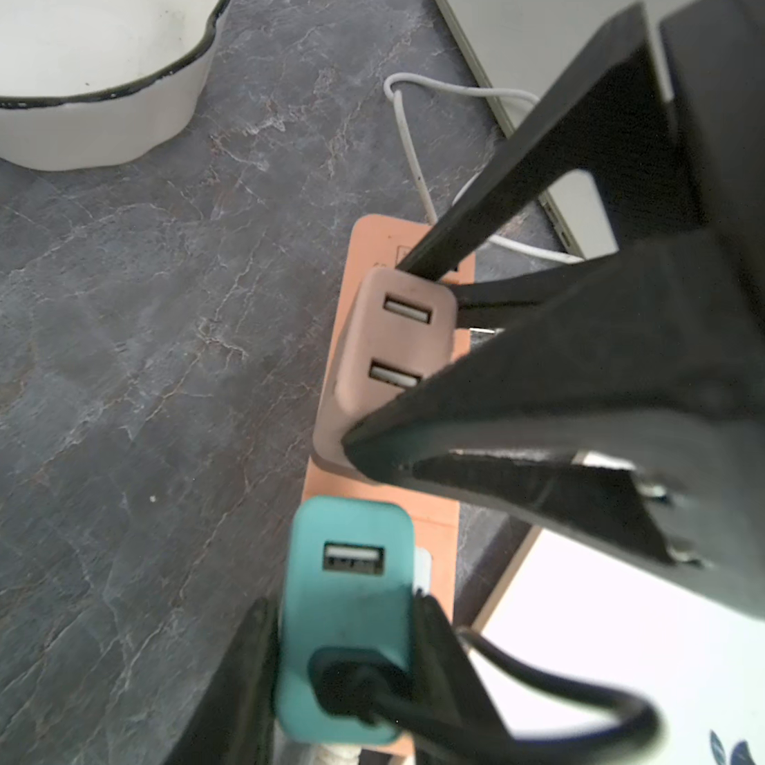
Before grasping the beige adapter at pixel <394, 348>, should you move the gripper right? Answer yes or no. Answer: Yes.
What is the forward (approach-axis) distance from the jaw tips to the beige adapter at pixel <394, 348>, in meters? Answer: 0.034 m.
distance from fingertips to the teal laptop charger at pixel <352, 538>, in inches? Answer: 0.6 in.
